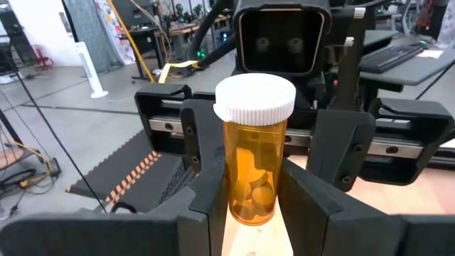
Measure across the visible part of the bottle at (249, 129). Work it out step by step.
True size ≈ 5.8 cm
Edges: (236, 218), (258, 73)
Size in pixels = sqrt((258 - 236)^2 + (218 - 73)^2) = 147 px
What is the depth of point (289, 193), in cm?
8.5
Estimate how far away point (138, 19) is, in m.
4.073
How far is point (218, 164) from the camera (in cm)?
9.6
